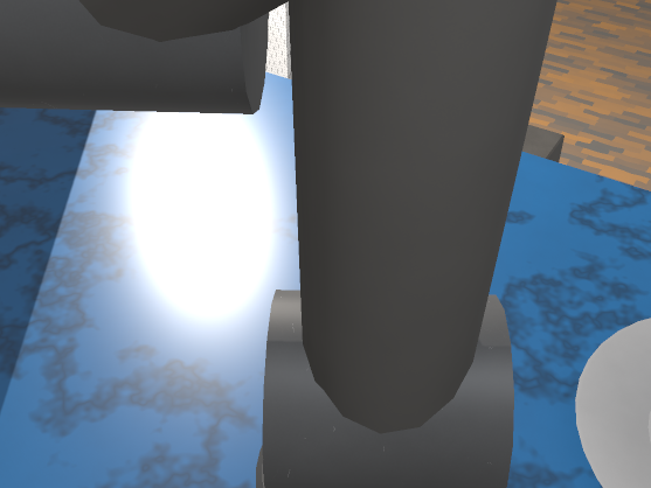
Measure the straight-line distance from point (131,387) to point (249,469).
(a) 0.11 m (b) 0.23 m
a
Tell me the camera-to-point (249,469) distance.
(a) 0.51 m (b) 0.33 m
a
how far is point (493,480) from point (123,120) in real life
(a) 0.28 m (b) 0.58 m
b
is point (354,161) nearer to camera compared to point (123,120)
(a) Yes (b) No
a
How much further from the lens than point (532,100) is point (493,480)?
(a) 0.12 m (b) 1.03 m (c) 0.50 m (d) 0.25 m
a
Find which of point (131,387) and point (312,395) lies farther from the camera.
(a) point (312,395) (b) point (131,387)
b
